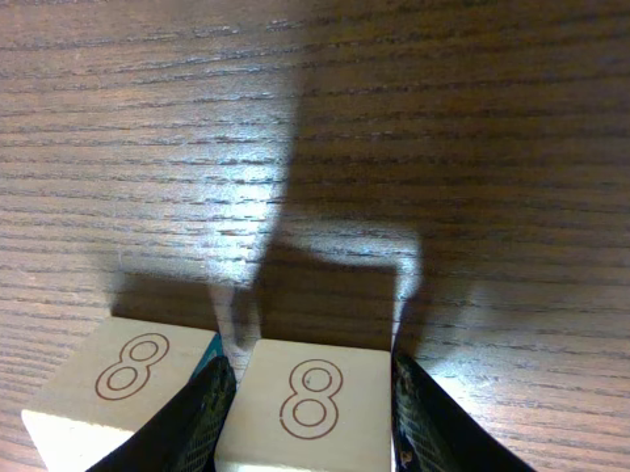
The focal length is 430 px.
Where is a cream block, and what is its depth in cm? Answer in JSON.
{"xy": [306, 424], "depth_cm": 7.7}
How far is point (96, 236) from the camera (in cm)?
9.6
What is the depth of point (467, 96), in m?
0.065
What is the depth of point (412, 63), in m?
0.065
